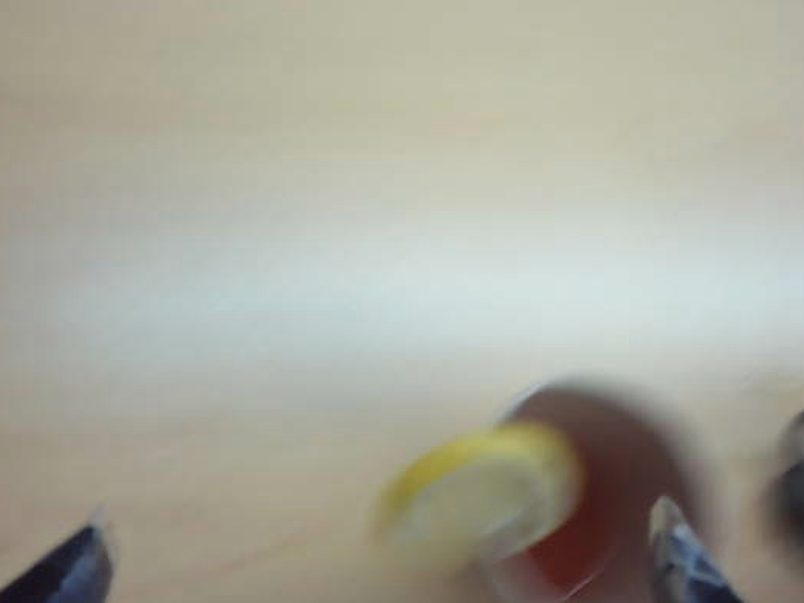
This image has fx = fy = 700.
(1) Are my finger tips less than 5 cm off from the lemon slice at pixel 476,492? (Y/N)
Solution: N.
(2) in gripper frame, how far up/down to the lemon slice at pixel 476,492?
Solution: 5.9 cm down.
